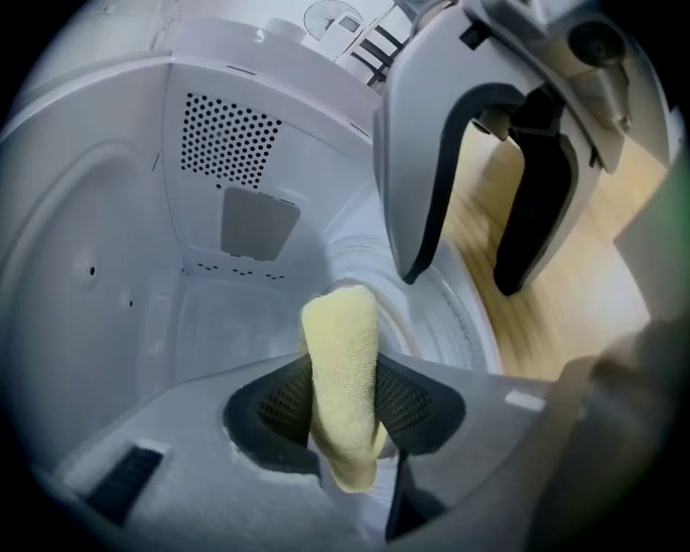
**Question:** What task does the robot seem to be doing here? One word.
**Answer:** Laundry

**Question:** Less than 6.9 inches from the camera: is that where the spot at <478, 199> is? True or false?
**Answer:** true

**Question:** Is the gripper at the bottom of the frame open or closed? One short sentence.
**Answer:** It's closed on a piece of yellow cloth.

**Question:** Is the camera more than 2 inches away from the folded yellow cloth at <343, 362>? True or false?
**Answer:** true

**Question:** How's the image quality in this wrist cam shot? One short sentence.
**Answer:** It's a bit soft, with fisheye distortion and dark corners, but bright enough to see the scene.

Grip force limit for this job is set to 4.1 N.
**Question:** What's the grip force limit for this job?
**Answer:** 4.1 N

**Question:** What distance separates the spot at <230, 173> from the camera (inches)?
**Answer:** The camera is 3.7 inches from the spot at <230, 173>.

